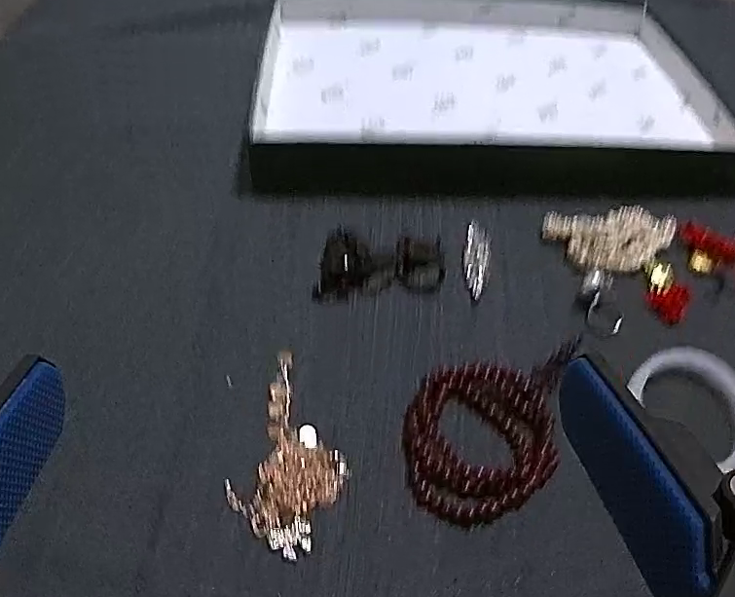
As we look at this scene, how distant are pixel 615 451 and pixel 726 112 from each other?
0.37 meters

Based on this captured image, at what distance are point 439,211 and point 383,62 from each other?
158mm

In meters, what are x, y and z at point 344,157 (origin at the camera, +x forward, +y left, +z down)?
(0.314, 0.012, -0.075)

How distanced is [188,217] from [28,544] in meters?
0.19

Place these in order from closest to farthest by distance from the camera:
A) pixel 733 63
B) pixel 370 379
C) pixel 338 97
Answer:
pixel 370 379 < pixel 338 97 < pixel 733 63

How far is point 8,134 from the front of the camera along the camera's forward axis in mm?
352

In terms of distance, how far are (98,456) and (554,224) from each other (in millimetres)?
249

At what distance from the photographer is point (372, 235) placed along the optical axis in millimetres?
312

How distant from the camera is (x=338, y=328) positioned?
274mm

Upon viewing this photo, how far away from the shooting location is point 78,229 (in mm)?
303

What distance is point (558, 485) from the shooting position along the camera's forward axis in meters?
0.23

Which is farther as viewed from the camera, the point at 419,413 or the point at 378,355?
the point at 378,355

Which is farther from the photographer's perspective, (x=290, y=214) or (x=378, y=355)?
(x=290, y=214)

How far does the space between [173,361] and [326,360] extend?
0.07 meters

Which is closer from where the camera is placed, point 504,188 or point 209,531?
point 209,531

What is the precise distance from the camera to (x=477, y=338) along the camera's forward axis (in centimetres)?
27.4

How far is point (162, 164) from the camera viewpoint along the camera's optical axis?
13.37 inches

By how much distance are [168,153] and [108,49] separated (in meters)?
0.17

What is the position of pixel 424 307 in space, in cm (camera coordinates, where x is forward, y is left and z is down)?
(28.4, -2.7, 0.4)

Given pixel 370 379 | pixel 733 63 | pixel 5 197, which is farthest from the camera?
pixel 733 63

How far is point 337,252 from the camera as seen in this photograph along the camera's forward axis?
28.9 centimetres

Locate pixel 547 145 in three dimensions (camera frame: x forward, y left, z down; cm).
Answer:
(31.1, -10.0, -8.0)

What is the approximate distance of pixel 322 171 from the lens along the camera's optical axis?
32.2 centimetres
